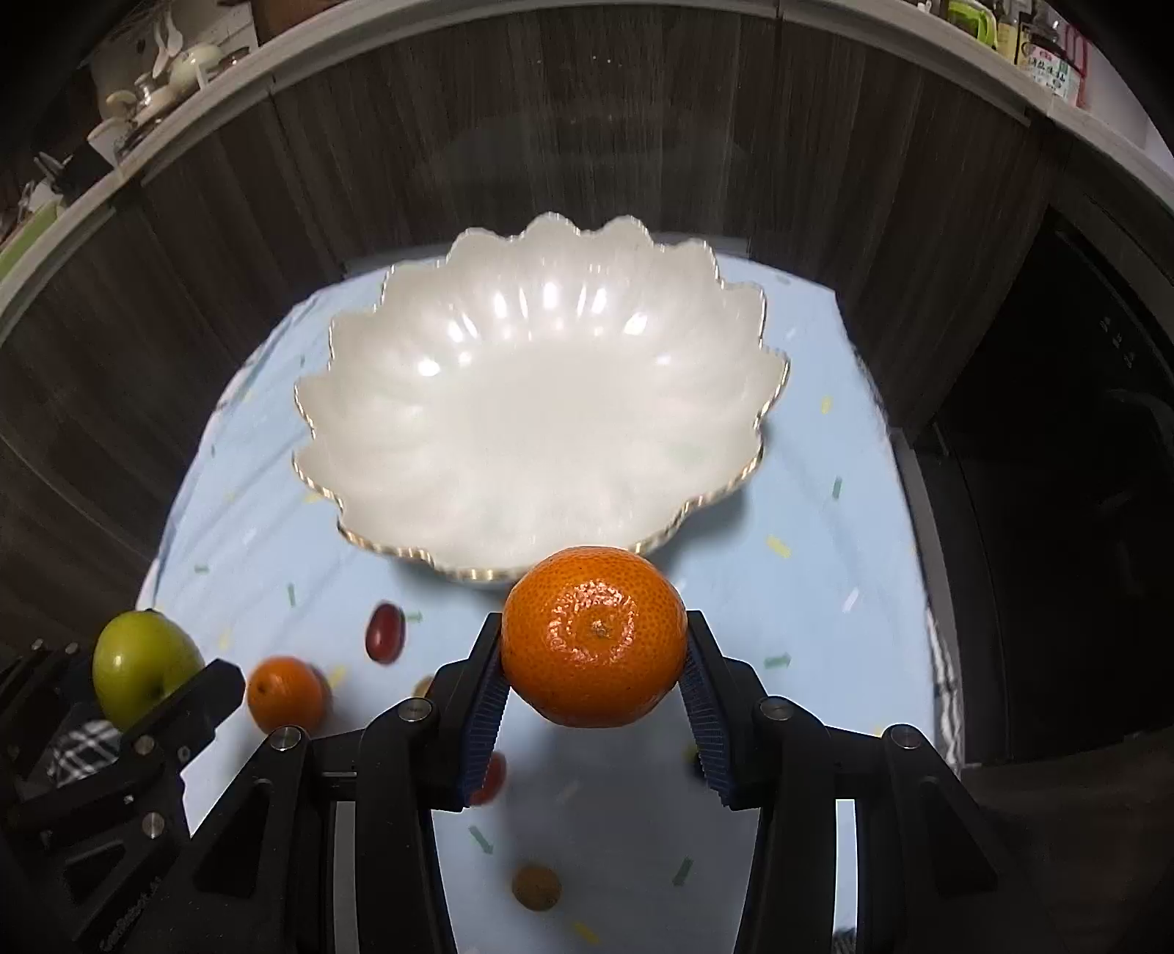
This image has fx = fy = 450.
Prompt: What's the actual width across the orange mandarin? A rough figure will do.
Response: Approximately 4 centimetres.

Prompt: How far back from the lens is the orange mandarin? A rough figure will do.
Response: Approximately 9 centimetres.

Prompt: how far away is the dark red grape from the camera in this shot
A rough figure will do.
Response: Approximately 21 centimetres.

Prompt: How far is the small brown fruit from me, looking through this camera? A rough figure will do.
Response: Approximately 14 centimetres.

